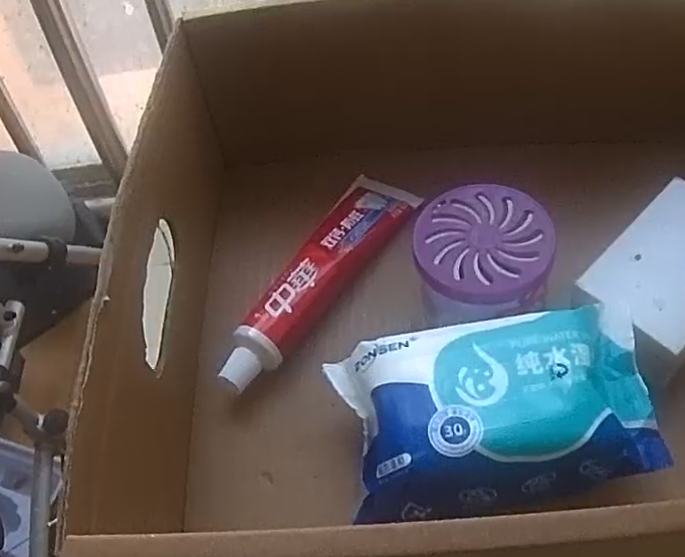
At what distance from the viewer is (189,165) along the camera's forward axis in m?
0.331

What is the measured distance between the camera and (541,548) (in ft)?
0.541

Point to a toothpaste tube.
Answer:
(313, 285)

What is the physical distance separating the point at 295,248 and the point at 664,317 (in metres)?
0.168

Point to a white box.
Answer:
[680, 274]

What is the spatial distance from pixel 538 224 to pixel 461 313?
4.6cm

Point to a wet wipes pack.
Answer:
(504, 420)

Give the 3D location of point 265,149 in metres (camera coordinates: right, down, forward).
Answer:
(-0.040, -0.066, 0.378)

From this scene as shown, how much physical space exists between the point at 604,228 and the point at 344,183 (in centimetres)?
12.7

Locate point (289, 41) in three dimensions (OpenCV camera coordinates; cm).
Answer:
(-2.7, -10.7, 32.8)

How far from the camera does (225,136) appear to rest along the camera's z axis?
370 mm

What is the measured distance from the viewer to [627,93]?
1.113ft

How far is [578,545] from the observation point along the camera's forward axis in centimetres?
16.3

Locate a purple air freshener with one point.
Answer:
(484, 239)

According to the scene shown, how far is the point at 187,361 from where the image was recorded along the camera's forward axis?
311 mm

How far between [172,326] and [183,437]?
0.147ft

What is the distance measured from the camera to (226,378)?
0.300 meters

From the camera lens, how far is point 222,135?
0.370 metres
